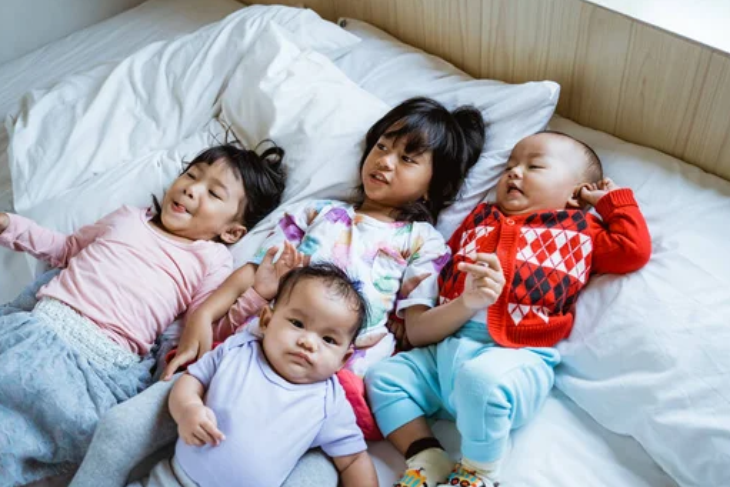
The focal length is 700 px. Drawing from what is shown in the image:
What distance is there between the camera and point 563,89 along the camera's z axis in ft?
5.26

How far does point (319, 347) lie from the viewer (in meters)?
1.15

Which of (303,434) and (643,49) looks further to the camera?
(643,49)

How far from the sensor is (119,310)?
1.33 m

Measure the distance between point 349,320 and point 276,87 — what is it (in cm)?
75

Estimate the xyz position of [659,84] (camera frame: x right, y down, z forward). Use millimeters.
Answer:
(592, -319, 1396)

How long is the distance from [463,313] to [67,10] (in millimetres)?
1846

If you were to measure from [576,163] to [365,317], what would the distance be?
0.54 m

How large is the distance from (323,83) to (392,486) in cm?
98

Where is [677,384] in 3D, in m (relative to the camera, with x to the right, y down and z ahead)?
(0.49, 0.22, 1.07)

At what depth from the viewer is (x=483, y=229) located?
1.37 meters

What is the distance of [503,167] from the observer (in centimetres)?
150

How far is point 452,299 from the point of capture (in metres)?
1.31

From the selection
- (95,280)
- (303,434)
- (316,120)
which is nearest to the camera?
(303,434)

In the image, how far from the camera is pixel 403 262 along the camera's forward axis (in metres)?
1.40

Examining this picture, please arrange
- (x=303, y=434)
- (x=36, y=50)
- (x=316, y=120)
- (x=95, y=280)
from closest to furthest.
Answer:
(x=303, y=434), (x=95, y=280), (x=316, y=120), (x=36, y=50)

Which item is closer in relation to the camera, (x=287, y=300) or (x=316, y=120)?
(x=287, y=300)

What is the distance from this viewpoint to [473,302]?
1.17 m

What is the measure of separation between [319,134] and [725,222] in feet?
2.83

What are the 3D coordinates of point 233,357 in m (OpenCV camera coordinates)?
(-0.22, 0.19, 1.17)

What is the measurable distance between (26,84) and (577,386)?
1.82 meters

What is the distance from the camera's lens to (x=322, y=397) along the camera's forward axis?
1151 mm

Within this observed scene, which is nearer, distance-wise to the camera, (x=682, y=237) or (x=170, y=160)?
(x=682, y=237)
